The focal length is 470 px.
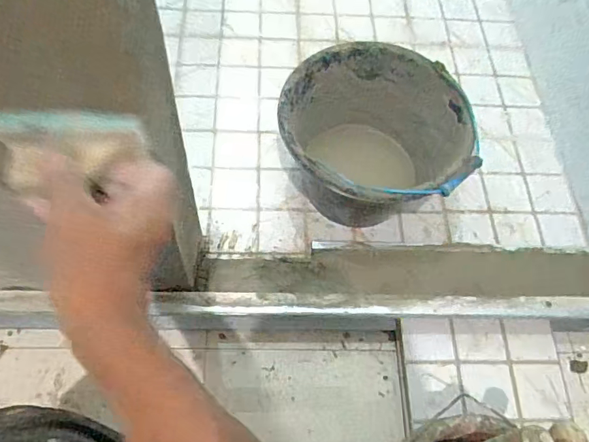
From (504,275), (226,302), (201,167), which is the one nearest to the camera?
(226,302)

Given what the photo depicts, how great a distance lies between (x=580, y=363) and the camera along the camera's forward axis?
765 mm

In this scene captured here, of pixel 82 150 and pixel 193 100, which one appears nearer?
pixel 82 150

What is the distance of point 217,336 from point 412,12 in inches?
32.37

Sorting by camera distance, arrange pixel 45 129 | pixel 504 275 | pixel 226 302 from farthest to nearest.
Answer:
pixel 504 275
pixel 226 302
pixel 45 129

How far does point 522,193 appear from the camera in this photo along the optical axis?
0.872m

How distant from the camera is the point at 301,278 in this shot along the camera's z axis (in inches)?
28.76

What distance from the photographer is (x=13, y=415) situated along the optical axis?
0.352m

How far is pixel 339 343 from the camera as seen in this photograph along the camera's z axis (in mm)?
748

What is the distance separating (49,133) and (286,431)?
0.541m

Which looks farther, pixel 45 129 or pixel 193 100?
pixel 193 100

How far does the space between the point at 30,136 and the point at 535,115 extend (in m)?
0.924

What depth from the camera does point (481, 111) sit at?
0.953 meters

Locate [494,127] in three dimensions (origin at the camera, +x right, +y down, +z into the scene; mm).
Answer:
(397, -184, 941)

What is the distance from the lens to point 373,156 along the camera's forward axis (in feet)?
2.562

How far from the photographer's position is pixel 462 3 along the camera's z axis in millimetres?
1081

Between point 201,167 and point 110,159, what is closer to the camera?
point 110,159

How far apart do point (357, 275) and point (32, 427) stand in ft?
1.595

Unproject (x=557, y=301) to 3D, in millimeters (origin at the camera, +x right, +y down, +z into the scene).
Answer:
(403, 124, 728)

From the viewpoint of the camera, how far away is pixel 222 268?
0.724 meters

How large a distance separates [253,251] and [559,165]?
1.954 ft

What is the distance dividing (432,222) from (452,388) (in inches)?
10.94

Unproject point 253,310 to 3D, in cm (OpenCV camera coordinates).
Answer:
(-6.0, 12.9, 68.8)
